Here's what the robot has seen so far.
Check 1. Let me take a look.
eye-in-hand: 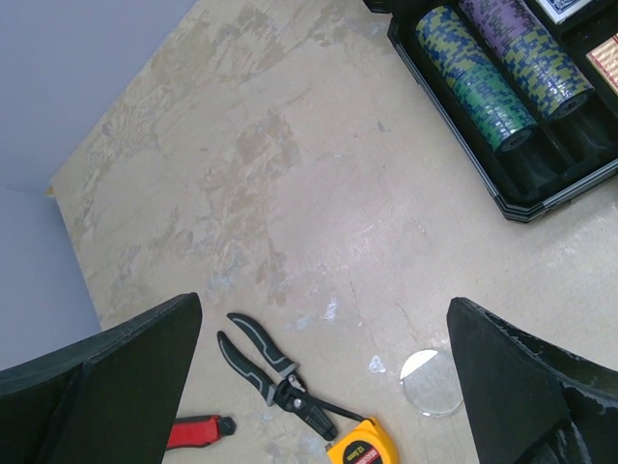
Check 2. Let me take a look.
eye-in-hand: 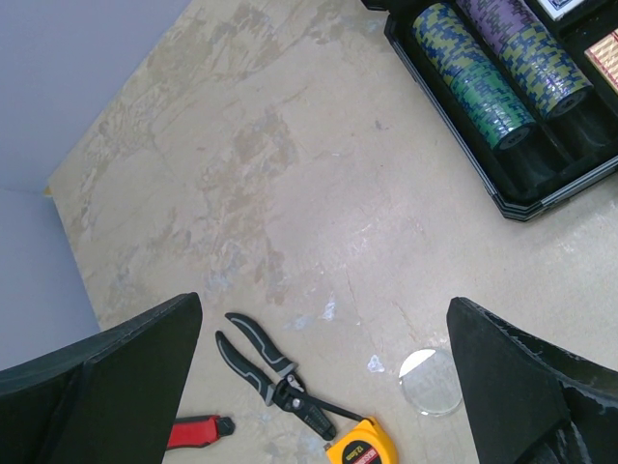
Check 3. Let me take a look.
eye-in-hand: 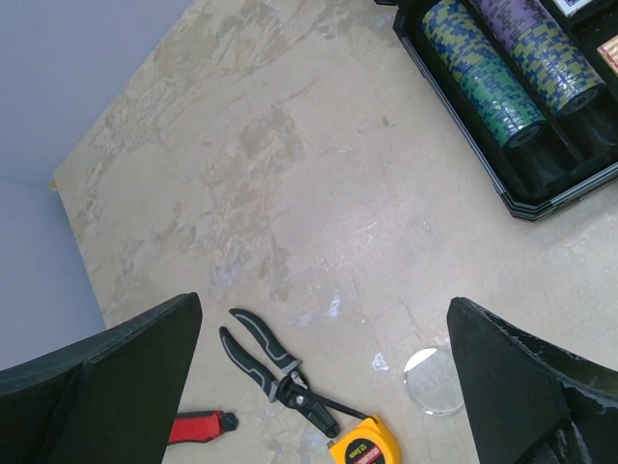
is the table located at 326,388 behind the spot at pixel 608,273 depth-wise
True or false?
True.
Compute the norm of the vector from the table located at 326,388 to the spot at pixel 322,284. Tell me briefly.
They're about 104 millimetres apart.
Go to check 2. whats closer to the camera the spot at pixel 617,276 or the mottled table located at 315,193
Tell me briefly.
The spot at pixel 617,276.
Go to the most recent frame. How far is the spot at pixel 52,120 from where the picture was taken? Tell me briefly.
Somewhere near 639 millimetres.
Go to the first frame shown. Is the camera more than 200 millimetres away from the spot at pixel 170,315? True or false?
False.
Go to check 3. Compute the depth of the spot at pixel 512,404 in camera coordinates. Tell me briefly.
The spot at pixel 512,404 sits about 88 millimetres away.
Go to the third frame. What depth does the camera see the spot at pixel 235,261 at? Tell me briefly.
Close to 495 millimetres.
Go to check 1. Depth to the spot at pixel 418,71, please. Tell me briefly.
348 millimetres or so.
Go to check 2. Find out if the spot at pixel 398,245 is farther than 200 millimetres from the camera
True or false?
True.
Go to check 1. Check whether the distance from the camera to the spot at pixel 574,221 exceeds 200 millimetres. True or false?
True.
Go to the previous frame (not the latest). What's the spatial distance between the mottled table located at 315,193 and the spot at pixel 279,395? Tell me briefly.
Roughly 215 millimetres.
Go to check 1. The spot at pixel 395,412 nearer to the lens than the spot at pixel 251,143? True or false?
True.
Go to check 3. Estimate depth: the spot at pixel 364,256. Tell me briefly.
Its depth is about 410 millimetres.
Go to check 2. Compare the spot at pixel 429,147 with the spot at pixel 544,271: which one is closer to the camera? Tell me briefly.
The spot at pixel 544,271, I think.
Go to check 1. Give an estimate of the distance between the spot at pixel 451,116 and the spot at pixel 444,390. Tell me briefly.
~237 millimetres
